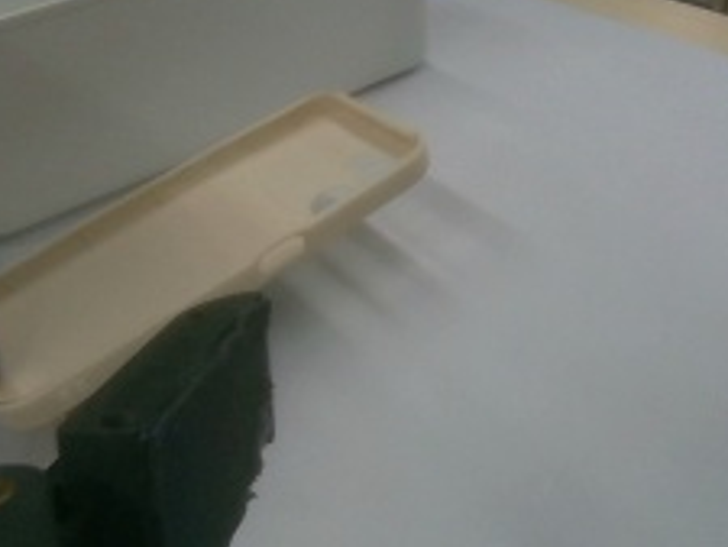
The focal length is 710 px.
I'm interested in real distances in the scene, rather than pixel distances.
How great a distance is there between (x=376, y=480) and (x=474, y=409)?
4.1 centimetres

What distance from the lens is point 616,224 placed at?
294 mm

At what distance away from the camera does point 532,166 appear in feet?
1.102

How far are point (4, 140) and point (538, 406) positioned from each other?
0.829ft

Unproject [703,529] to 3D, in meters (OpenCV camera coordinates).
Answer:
(0.097, 0.073, 0.189)

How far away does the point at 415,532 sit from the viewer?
205mm

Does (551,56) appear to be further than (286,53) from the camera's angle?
Yes

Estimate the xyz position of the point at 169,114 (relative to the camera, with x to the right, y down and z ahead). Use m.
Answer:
(-0.092, -0.077, 0.355)

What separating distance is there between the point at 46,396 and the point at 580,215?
217mm

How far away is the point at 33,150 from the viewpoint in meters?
0.332

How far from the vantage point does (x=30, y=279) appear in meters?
0.293

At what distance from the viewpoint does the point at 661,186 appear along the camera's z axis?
310mm

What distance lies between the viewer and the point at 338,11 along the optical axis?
1.223ft

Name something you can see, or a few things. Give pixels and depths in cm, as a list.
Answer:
- case (205, 234): 29.2 cm

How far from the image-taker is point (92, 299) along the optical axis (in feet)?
0.917

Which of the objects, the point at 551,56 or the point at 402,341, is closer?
the point at 402,341

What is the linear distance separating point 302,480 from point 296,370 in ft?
0.154

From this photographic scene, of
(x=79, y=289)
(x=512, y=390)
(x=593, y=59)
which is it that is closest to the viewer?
(x=512, y=390)
